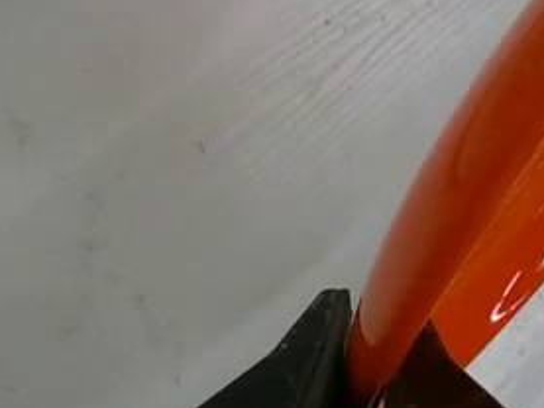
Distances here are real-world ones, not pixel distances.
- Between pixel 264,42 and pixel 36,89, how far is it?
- 8.4 cm.
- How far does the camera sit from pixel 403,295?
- 10.1 cm.
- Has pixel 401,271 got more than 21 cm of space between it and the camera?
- Nope.
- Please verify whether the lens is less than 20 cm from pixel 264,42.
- Nope.
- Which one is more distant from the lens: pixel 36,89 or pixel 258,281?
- Pixel 258,281.
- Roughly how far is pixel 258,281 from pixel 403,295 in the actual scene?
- 23.6 cm.
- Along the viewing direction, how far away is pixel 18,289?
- 30.0 cm.
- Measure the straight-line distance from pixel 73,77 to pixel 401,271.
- 20.8 cm.
